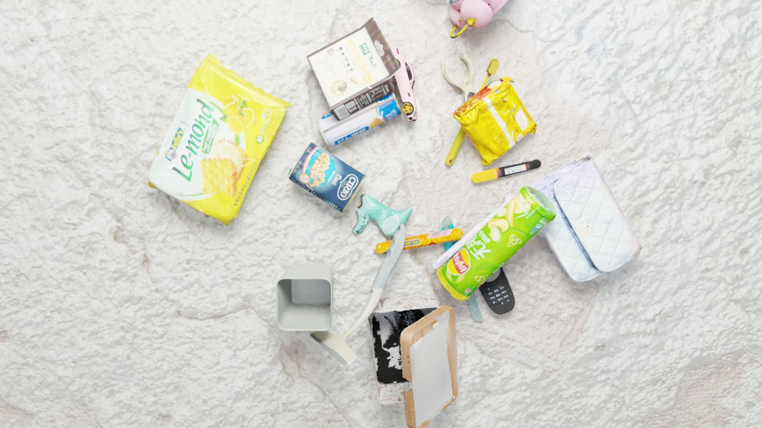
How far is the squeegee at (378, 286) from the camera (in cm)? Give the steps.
Edges: (406, 228), (314, 340)
True span across the line of sight ≈ 24.1 cm
Span in the image = sqrt((406 - 314)^2 + (340 - 228)^2) = 145 px
Focal length ≈ 550 px
Distance from the camera = focal length * true span / span in the image = 550 * 24.1 / 145 = 91.4 cm
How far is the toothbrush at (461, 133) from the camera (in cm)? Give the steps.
Edges: (496, 58), (446, 165)
True span across the line of sight ≈ 19.5 cm
Span in the image = sqrt((496 - 446)^2 + (165 - 58)^2) = 118 px
Distance from the camera = focal length * true span / span in the image = 550 * 19.5 / 118 = 90.9 cm
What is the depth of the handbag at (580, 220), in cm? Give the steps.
Edges: (553, 171), (610, 272)
True span across the line of sight ≈ 19.8 cm
Span in the image = sqrt((610 - 553)^2 + (272 - 171)^2) = 116 px
Distance from the camera = focal length * true span / span in the image = 550 * 19.8 / 116 = 93.9 cm
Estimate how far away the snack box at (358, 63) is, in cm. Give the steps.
Edges: (321, 89), (392, 51)
True span across the line of sight ≈ 12.8 cm
Span in the image = sqrt((392 - 321)^2 + (89 - 51)^2) = 81 px
Distance from the camera = focal length * true span / span in the image = 550 * 12.8 / 81 = 86.9 cm
